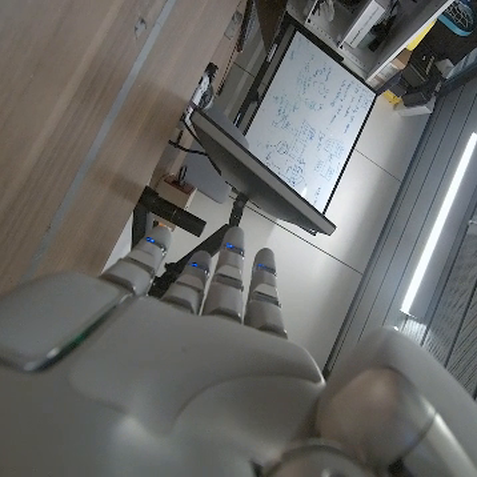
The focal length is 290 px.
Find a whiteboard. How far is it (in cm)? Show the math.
Position in the image: (312, 111)
Edges: (262, 98), (353, 143)
Size in pixels = sqrt((353 - 262)^2 + (143 - 98)^2) = 102 px
Actual size ≈ 75.7 cm
Depth = focal length * actual size / size in pixels = 290 * 75.7 / 102 = 215.2 cm
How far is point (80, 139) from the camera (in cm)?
25.2
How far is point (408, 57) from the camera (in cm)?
214.0
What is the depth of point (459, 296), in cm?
170.4
